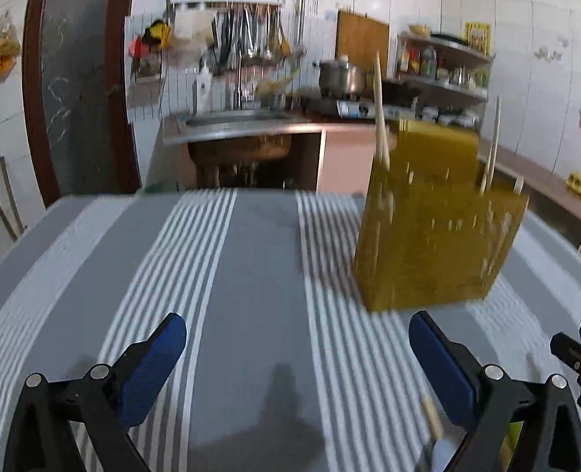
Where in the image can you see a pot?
(343, 77)

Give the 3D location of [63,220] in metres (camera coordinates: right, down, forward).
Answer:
(-0.367, -0.026, 0.328)

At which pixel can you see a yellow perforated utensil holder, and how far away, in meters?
(438, 228), 0.192 meters

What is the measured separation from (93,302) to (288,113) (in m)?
1.22

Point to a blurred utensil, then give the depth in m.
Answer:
(434, 419), 0.144 m

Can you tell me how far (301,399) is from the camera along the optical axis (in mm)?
167

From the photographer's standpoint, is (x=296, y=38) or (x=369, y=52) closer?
(x=296, y=38)

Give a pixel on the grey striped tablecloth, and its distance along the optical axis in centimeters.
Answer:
(225,267), 27.7 centimeters

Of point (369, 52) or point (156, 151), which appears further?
point (369, 52)

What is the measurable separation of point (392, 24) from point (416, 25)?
0.17m

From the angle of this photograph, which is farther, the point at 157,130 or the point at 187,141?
the point at 157,130

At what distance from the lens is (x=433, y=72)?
150.3 cm

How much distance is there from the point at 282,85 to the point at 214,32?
19.45 inches

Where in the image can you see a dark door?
(75, 82)

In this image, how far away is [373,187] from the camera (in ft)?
0.77

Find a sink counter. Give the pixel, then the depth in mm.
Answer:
(234, 126), 939 mm

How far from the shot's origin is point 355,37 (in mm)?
1362

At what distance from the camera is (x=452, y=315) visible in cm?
23.1

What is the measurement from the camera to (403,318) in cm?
23.1

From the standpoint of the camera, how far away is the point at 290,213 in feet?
1.22

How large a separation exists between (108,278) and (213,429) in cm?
19.7

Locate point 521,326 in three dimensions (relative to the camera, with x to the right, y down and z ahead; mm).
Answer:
(253, 99, 207)

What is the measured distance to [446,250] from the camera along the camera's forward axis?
0.670 ft
